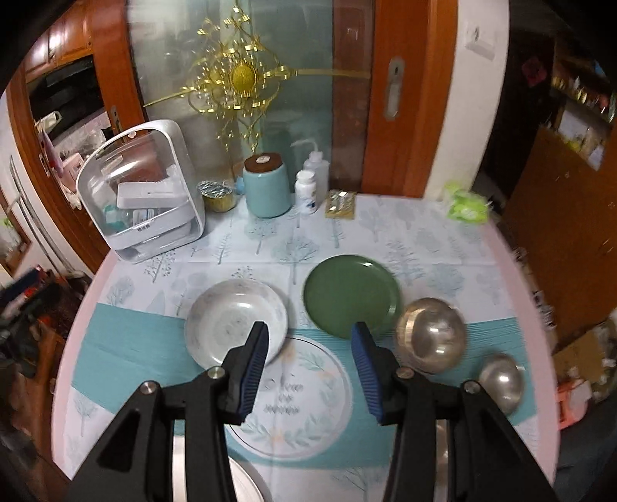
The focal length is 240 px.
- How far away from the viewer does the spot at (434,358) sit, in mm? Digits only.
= 306
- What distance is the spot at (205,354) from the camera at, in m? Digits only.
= 0.344
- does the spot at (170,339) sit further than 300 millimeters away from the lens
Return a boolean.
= True
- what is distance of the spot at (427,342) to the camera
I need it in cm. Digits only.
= 32.7
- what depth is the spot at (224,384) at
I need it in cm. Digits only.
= 7.1
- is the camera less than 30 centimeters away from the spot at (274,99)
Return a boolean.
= False
